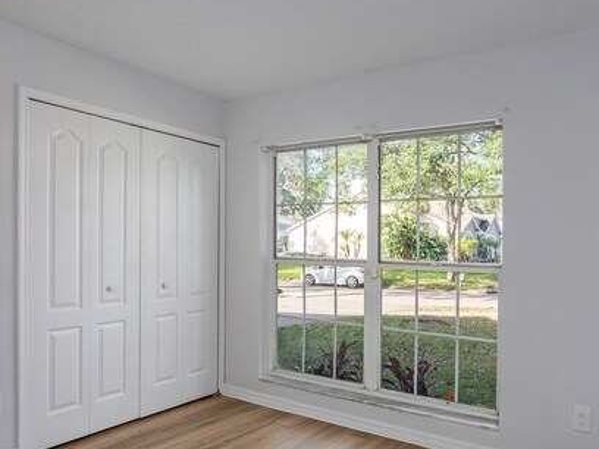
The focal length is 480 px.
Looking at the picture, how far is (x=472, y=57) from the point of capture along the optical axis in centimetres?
294

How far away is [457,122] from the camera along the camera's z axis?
2.98m

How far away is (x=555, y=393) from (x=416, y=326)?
0.94m

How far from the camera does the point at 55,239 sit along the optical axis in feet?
10.0

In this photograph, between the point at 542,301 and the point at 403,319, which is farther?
the point at 403,319

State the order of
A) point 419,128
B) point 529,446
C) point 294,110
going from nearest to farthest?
point 529,446
point 419,128
point 294,110

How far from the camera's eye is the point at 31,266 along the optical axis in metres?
2.94

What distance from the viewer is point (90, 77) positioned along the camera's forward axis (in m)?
3.28

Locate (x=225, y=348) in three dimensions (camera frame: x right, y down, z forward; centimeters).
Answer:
(-62, 107, 410)

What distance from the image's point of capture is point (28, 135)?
2.95 m

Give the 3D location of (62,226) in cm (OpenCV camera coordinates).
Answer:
(-146, 2, 310)

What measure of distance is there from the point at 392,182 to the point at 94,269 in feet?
6.86

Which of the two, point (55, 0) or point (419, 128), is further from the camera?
point (419, 128)

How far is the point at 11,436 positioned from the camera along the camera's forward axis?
2810 millimetres

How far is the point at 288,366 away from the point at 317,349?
1.10ft

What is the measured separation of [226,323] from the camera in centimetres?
411

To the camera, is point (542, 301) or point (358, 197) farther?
point (358, 197)

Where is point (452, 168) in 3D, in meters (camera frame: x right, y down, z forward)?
(1.01, -0.37, 3.07)

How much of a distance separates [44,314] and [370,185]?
224 centimetres

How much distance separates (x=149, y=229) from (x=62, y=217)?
0.63 metres

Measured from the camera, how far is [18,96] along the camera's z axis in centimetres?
291

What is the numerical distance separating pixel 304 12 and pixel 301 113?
1.19m

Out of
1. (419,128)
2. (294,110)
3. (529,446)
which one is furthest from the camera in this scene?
(294,110)
